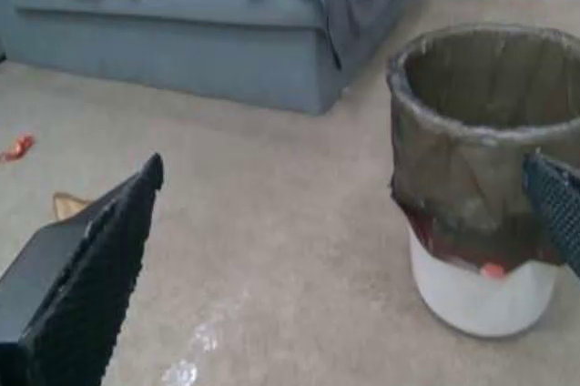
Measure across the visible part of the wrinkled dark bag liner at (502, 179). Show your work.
Real span ≈ 27.1 cm
Edge pixels: (502, 25), (502, 266)
Apparent span = 266 − 25 = 241 px
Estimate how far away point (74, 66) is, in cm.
155.2
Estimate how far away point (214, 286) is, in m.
0.720
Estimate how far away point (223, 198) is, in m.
0.890
